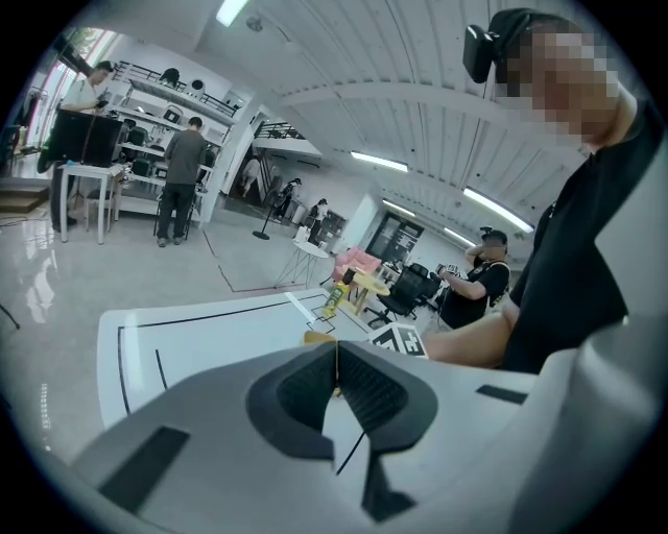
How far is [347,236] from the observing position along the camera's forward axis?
15.770ft

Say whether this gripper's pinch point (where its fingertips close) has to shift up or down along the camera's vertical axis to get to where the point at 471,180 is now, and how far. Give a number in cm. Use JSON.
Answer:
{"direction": "up", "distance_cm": 147.2}

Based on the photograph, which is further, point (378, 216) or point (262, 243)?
point (378, 216)

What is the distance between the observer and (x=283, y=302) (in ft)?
1.726

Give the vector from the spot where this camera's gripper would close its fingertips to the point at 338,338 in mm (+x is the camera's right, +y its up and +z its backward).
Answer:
(5, -199, -402)

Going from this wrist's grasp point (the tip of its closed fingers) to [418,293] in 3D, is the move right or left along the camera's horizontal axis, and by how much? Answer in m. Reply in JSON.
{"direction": "right", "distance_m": 1.310}

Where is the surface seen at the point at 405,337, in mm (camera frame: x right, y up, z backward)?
(110, -113, -221)

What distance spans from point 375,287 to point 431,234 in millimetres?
3799

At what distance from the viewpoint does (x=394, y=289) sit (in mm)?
2572

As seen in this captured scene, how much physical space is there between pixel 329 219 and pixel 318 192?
1031 millimetres

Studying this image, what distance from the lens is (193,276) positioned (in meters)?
1.322

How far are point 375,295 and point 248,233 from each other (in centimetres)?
312.9

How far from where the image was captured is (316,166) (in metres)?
4.853

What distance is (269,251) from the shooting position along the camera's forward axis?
9.331ft

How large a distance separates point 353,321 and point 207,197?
3201 mm

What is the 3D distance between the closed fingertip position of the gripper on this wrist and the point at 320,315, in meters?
0.492

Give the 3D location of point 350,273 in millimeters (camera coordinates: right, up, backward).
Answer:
(55, -31, -566)

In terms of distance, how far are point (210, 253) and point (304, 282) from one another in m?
1.438

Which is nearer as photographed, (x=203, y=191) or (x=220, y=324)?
(x=220, y=324)

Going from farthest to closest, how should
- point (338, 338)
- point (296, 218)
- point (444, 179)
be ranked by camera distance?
point (296, 218) → point (444, 179) → point (338, 338)

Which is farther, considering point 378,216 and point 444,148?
point 378,216

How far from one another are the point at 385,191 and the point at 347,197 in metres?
1.260

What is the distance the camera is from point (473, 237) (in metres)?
3.652

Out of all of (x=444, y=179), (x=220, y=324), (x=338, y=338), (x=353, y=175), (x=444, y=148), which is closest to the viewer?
(x=220, y=324)

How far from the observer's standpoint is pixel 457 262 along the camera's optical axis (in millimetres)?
4008

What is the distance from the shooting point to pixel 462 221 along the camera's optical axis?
138.49 inches

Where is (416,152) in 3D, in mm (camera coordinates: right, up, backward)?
(1429, 1966, -2223)
